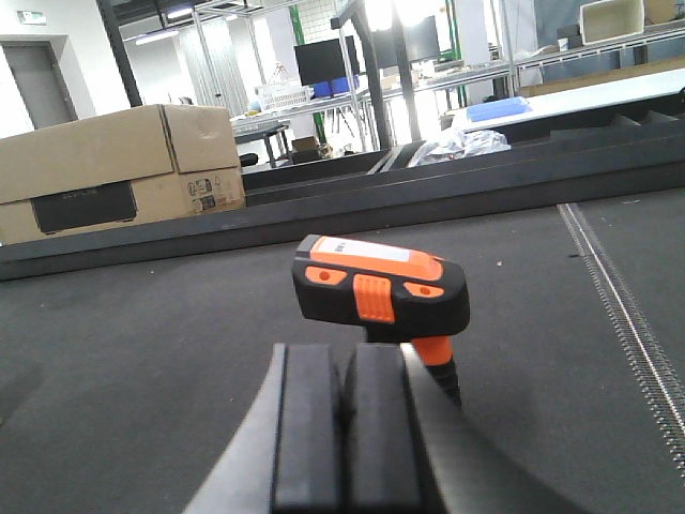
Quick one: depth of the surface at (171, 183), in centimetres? around 103.9 centimetres
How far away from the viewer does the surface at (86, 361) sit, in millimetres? around 702 millimetres
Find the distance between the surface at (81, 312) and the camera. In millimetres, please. around 891 millimetres
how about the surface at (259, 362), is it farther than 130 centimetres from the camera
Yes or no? no
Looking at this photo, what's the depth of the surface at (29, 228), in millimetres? around 1130 millimetres
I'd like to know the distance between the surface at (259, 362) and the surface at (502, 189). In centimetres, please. around 50.0 centimetres
